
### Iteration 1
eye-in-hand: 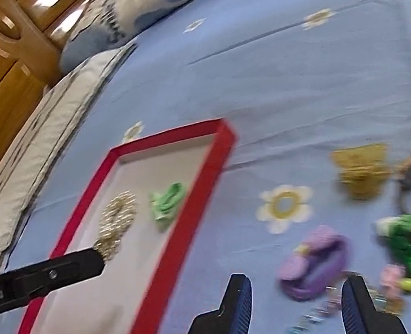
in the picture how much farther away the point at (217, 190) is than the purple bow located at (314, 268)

The gap is 12.1 cm.

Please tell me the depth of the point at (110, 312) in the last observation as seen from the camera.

The camera is 30.7 cm from the point at (110, 312) in the last observation.

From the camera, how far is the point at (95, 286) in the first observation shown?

It's 35.1 cm away.


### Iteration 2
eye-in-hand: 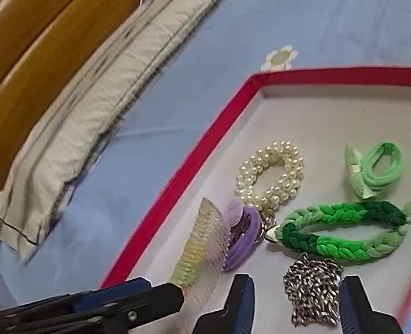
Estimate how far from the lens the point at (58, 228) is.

It's about 47.8 cm away.

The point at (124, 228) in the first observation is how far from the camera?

It's 38.2 cm away.


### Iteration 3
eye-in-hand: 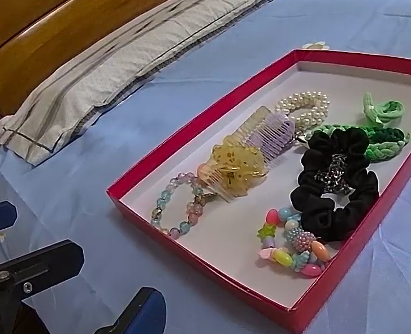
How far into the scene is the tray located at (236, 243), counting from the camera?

23.8 cm or so.

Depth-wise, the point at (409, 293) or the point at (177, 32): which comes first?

The point at (409, 293) is closer.

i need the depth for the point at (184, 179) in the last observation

Somewhere near 31.8 cm.

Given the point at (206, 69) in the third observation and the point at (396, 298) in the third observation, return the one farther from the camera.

The point at (206, 69) in the third observation, by depth.

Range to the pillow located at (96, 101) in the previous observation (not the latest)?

It's 57.2 cm away.

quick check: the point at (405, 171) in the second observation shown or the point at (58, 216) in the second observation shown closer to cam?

The point at (405, 171) in the second observation shown, it seems.

